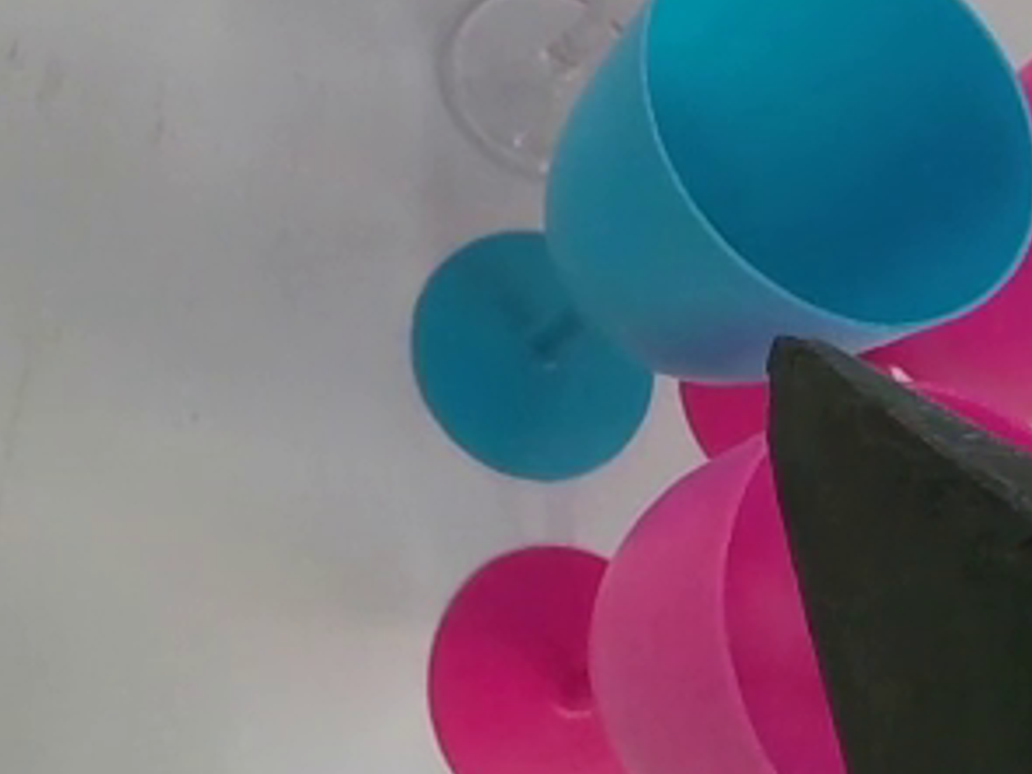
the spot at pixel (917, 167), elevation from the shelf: 14.2 centimeters
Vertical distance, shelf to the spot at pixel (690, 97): 11.4 centimeters
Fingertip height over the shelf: 21.7 centimeters
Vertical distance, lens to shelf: 35.8 centimeters
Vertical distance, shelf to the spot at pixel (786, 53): 13.4 centimeters
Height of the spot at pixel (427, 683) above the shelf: 0.0 centimeters
